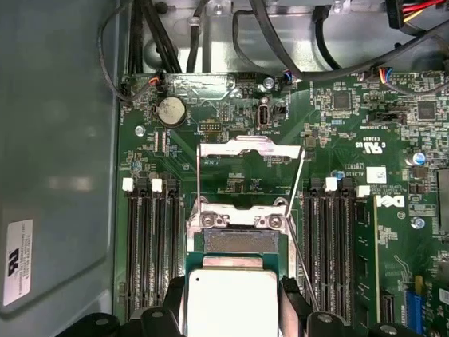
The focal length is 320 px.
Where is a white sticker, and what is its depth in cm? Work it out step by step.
Position in the image: (19, 236)
Endpoints: (16, 299), (19, 221)
Size in pixels = sqrt((19 - 16)^2 + (299 - 221)^2) = 78 px
True size: about 3.0 cm
Depth = focal length * true size / size in pixels = 320 * 3.0 / 78 = 12.3 cm
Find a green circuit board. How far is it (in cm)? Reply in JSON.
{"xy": [359, 132], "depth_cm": 22.3}
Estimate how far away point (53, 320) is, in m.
0.149
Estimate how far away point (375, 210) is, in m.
0.187
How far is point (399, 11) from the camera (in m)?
0.191
